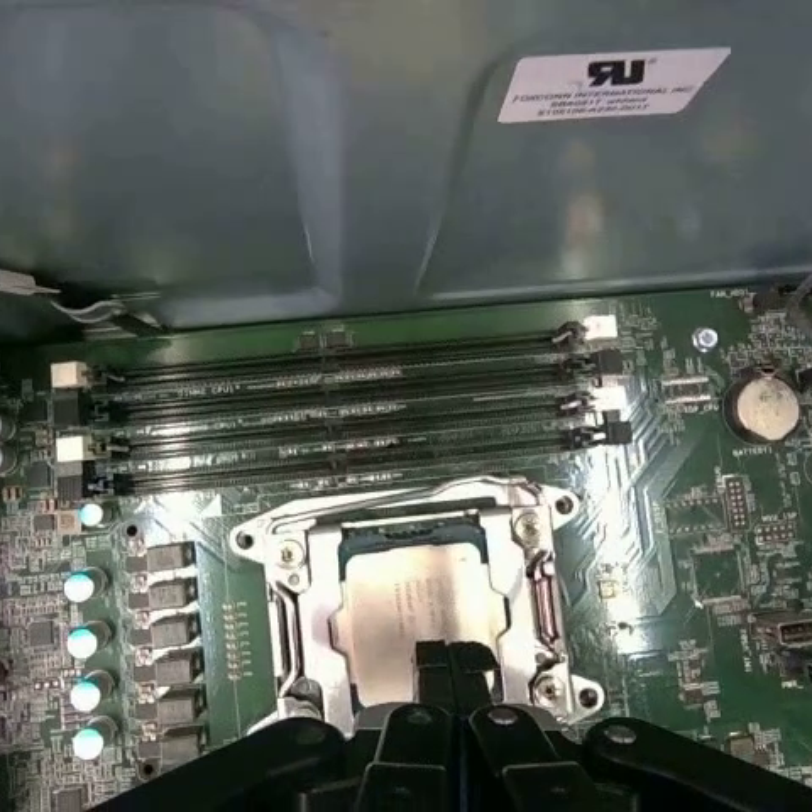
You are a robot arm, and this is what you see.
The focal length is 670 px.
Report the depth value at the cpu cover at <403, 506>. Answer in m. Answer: Looks like 0.195 m.
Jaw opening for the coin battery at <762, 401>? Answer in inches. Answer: I'd estimate 0.9 in.
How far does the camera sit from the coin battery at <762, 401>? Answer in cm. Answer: It's 20.3 cm away.
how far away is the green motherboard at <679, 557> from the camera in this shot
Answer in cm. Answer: The green motherboard at <679, 557> sits about 20.2 cm away.
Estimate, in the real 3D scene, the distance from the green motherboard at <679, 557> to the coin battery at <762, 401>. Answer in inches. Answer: Somewhere around 2.1 in.
